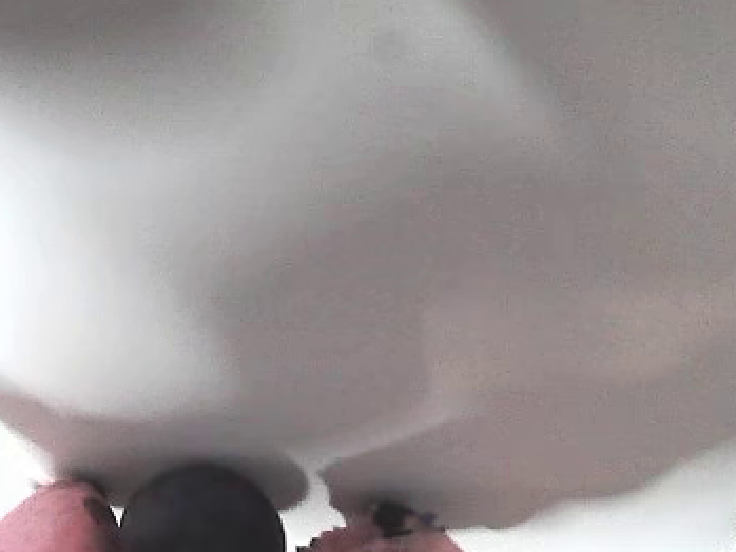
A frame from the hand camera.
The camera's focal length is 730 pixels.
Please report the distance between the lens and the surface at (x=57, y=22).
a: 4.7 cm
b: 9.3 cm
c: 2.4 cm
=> b
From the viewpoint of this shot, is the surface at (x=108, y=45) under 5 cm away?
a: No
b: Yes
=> a
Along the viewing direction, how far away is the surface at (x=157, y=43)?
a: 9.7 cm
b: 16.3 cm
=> a
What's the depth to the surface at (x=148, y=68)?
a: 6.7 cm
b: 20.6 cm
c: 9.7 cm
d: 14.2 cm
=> c
